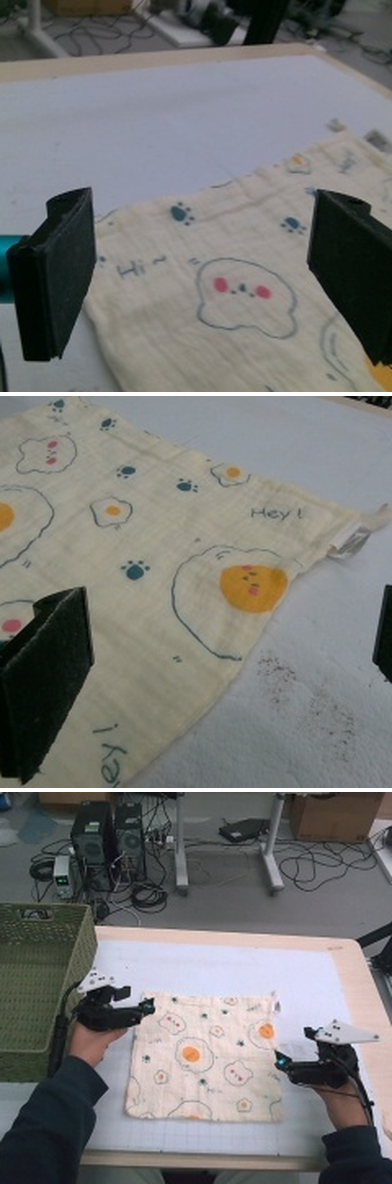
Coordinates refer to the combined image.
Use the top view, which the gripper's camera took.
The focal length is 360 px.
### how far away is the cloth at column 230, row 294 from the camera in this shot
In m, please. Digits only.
0.195

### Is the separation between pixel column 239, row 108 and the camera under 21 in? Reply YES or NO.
YES.

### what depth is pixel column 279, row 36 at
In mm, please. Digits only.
2782

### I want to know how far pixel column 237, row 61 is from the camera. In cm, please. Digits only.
44.4

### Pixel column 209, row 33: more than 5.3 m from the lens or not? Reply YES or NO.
NO.

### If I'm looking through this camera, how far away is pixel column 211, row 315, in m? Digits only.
0.182

